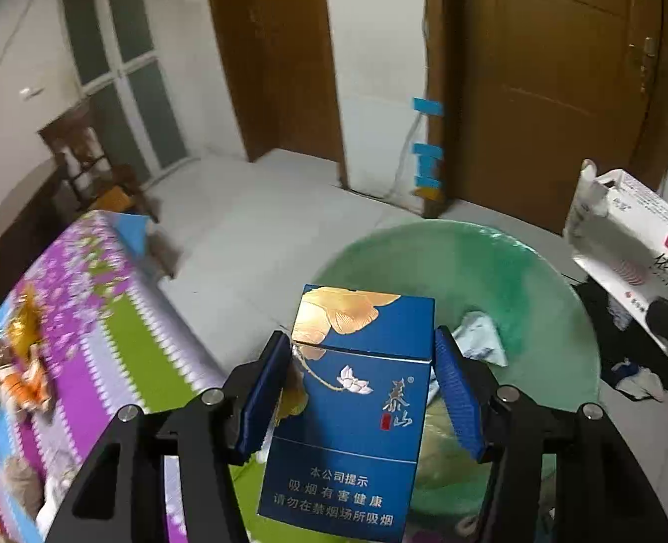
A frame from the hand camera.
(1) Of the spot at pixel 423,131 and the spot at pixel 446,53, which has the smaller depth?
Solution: spot at pixel 446,53
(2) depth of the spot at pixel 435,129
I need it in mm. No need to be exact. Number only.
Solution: 1065
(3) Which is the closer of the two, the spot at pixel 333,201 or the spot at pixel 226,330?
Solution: spot at pixel 226,330
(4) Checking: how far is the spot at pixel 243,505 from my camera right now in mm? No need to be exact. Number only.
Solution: 131
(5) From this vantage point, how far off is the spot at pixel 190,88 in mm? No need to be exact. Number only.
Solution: 1933
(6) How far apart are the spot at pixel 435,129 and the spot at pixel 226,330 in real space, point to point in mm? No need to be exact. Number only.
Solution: 1149
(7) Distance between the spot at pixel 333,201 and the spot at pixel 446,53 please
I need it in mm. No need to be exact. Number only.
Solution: 956
